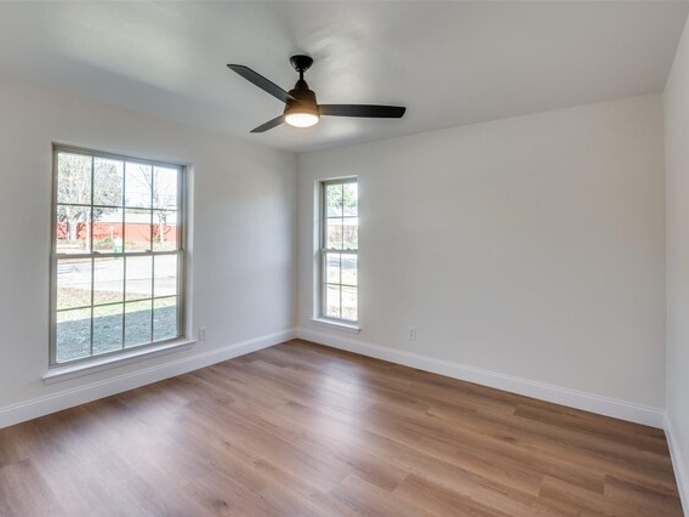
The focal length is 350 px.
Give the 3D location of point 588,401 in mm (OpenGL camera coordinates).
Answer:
(1985, -1159, -2912)

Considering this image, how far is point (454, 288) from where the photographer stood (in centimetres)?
357

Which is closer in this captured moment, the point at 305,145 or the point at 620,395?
the point at 620,395

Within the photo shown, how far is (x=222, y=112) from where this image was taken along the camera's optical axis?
10.2ft

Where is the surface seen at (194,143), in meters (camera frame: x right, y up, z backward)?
(-1.56, 1.19, -3.57)

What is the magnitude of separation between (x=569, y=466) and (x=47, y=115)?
4388 millimetres

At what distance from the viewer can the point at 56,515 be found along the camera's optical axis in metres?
1.70

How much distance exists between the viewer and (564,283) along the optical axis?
300 cm

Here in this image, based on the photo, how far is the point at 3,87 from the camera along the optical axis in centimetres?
240

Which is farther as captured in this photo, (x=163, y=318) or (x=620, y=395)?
(x=163, y=318)

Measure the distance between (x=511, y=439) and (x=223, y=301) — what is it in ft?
9.93

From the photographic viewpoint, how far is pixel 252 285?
425cm

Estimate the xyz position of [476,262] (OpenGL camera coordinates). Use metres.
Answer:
(1.27, -0.04, -3.44)

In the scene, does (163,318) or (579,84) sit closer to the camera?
(579,84)

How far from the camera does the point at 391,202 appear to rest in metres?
3.97

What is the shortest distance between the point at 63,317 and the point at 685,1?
4405 mm

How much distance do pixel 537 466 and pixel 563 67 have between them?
2526 mm

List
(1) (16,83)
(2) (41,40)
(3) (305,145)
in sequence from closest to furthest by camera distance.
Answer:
1. (2) (41,40)
2. (1) (16,83)
3. (3) (305,145)

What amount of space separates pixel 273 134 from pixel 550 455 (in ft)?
12.1

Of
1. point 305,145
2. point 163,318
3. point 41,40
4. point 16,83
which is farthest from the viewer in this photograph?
point 305,145

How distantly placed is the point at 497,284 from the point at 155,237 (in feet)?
11.1

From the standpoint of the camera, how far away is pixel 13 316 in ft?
8.14

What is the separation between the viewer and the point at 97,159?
118 inches
